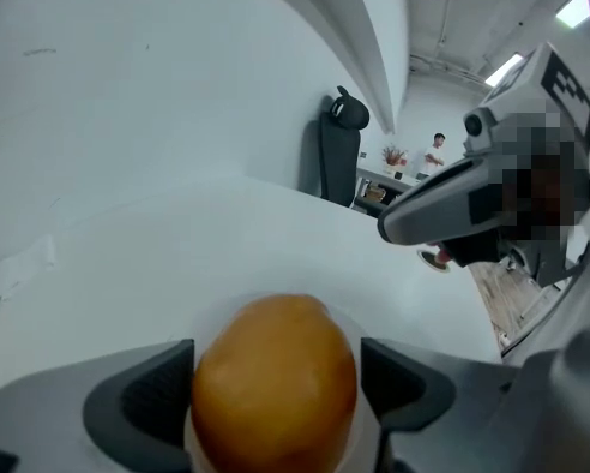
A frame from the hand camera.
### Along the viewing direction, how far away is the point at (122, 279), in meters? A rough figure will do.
That's 0.14 meters.

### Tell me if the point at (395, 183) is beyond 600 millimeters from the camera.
Yes.

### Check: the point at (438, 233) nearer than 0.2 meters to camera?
Yes.

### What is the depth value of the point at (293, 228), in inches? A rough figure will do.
It's 11 inches away.

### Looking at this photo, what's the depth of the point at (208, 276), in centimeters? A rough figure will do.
The point at (208, 276) sits about 17 centimeters away.

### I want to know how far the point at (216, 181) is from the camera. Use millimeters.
420 millimeters from the camera.

